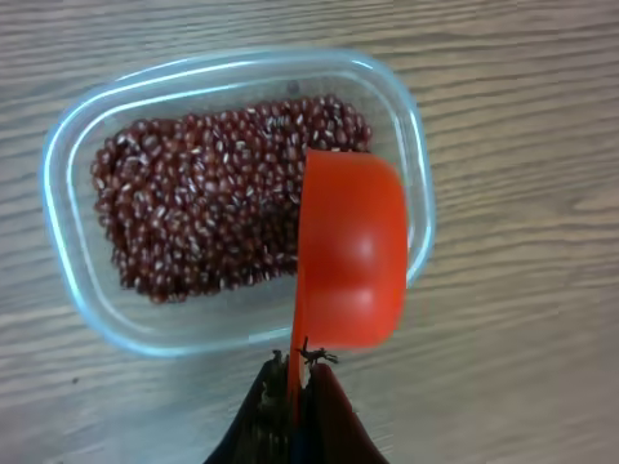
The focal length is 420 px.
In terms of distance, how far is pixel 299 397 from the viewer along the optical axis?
2.97 inches

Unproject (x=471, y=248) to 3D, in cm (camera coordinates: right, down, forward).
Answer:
(10.6, 1.1, 27.5)

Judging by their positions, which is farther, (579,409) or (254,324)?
(579,409)

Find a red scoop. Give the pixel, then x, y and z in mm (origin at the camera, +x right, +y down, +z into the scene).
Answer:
[351,251], at (11, 5, 107)

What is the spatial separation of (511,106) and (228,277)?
0.684 ft

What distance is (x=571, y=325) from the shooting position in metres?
0.298

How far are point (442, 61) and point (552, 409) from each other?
0.841ft

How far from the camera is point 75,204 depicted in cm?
16.6

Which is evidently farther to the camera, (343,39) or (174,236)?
(343,39)

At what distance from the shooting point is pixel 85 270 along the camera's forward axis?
16.6cm

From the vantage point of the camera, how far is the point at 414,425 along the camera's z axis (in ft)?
0.926

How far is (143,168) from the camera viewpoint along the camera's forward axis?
0.183 meters

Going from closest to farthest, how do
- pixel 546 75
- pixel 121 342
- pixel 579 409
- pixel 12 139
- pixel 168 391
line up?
pixel 121 342, pixel 12 139, pixel 168 391, pixel 546 75, pixel 579 409

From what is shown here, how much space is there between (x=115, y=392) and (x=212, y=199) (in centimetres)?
13.4

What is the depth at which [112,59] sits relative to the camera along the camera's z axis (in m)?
0.222

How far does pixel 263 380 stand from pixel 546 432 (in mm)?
311

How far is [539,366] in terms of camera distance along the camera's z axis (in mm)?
296

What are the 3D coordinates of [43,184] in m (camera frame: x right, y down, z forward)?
(-0.100, -0.018, 0.155)
